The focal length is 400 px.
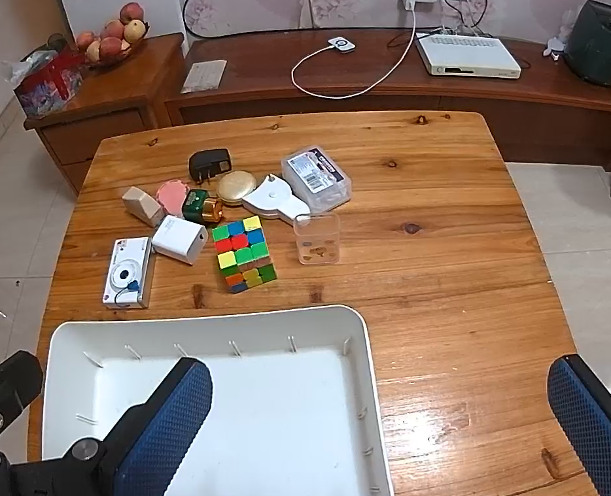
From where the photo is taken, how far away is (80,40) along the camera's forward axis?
1.035 m

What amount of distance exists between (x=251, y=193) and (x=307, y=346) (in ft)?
0.679

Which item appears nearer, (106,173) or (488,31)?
(106,173)

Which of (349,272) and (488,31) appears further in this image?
(488,31)

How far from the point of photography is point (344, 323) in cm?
35.7

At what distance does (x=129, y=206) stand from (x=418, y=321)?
1.274 ft

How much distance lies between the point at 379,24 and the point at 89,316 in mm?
1341

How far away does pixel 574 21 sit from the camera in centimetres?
115.0

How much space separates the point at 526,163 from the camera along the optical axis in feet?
4.475

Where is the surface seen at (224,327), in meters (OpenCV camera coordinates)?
(-0.074, 0.070, 0.351)

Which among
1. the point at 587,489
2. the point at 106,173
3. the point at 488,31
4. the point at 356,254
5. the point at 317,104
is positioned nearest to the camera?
the point at 587,489

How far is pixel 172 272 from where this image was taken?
18.30 inches

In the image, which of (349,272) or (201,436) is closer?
(201,436)

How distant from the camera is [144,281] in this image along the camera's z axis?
1.444 ft

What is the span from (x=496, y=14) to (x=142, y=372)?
60.96 inches

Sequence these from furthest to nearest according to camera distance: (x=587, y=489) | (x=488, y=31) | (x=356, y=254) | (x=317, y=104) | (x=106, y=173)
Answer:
(x=488, y=31)
(x=317, y=104)
(x=106, y=173)
(x=356, y=254)
(x=587, y=489)

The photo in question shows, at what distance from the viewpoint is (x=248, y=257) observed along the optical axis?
0.406 metres

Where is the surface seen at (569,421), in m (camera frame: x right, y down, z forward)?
(0.067, 0.047, 0.082)

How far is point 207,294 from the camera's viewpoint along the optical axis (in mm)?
446

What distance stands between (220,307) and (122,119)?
2.868 ft

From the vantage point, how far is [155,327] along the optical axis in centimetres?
34.6

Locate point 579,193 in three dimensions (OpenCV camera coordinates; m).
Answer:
(1.030, -0.210, 1.271)

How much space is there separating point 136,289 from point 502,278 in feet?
1.372
